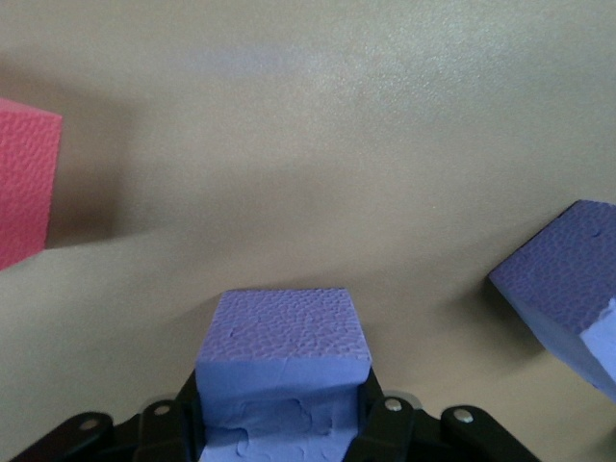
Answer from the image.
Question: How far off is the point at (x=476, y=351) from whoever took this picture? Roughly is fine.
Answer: around 19 centimetres

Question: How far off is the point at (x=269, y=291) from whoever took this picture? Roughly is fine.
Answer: around 17 centimetres

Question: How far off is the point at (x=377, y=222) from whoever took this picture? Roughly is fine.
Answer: around 17 centimetres

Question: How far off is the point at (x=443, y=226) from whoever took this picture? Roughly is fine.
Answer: around 17 centimetres

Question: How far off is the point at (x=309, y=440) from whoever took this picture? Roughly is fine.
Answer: around 13 centimetres

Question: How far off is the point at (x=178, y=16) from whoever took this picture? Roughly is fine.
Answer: around 14 centimetres

